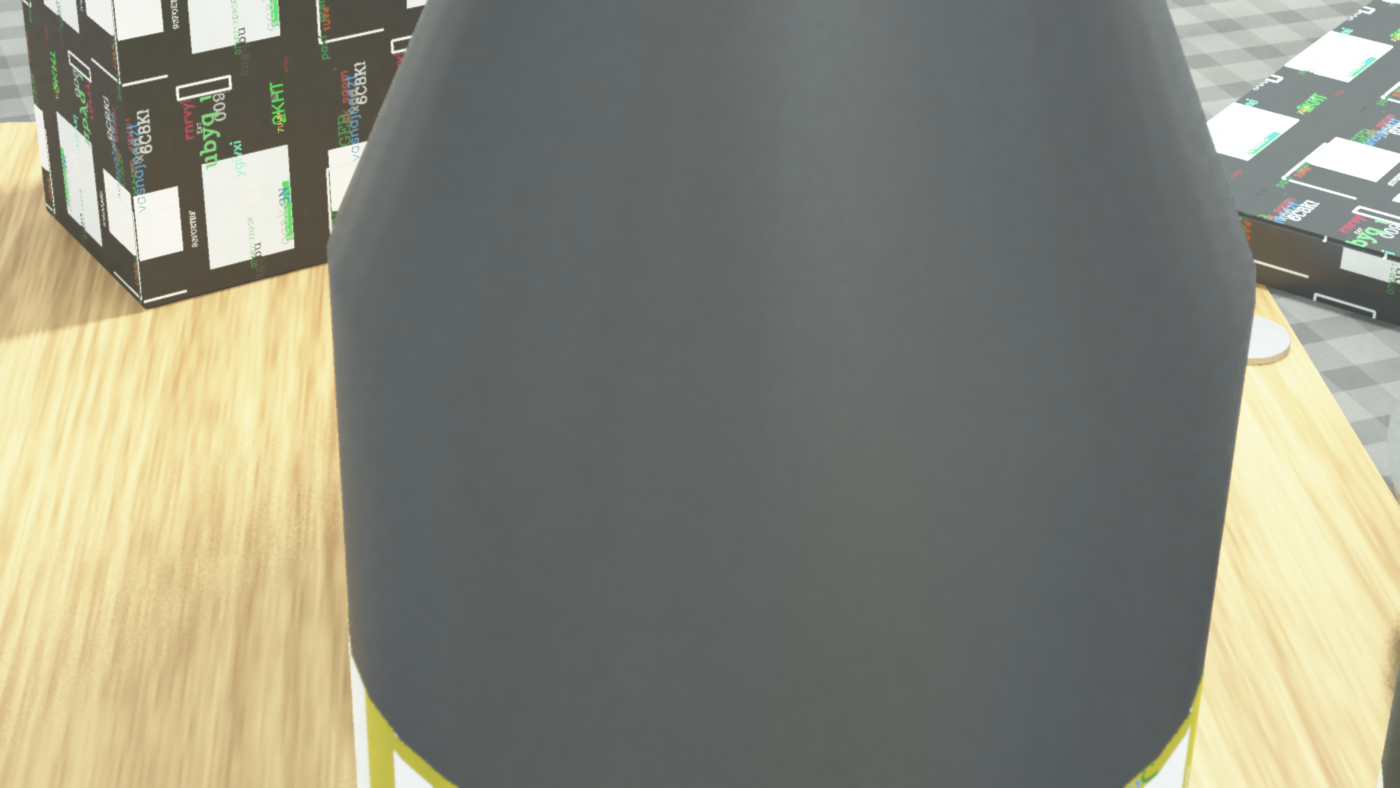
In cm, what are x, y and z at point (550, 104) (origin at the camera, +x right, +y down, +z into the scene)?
(-1.1, -2.1, 18.3)

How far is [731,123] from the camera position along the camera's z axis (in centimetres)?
17.8

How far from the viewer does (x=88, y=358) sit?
1.884 ft

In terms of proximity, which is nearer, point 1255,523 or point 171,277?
point 1255,523

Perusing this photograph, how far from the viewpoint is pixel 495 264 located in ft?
0.612

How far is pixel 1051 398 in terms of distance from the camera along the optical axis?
0.184 metres

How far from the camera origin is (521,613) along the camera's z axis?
19.3cm

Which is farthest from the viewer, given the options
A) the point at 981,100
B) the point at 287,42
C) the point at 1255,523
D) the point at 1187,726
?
the point at 287,42

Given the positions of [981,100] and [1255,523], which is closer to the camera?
[981,100]

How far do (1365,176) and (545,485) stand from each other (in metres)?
0.481

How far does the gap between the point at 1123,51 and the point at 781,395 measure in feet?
0.120

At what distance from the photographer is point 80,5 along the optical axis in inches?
22.65

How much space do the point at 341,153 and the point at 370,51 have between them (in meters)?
0.025

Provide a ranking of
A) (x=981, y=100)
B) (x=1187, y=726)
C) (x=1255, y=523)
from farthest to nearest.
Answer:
(x=1255, y=523)
(x=1187, y=726)
(x=981, y=100)

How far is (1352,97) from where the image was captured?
26.52 inches

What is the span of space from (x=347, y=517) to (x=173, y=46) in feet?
1.232

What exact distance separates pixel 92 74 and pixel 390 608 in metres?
0.401

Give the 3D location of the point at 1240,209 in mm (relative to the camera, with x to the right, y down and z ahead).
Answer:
(128, -44, 613)

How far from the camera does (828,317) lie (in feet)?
0.588

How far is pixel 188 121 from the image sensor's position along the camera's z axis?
579mm

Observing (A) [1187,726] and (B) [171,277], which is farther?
(B) [171,277]

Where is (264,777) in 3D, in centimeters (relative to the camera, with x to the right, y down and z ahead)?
(-7.5, 6.6, 44.7)

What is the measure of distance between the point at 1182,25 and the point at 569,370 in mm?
608
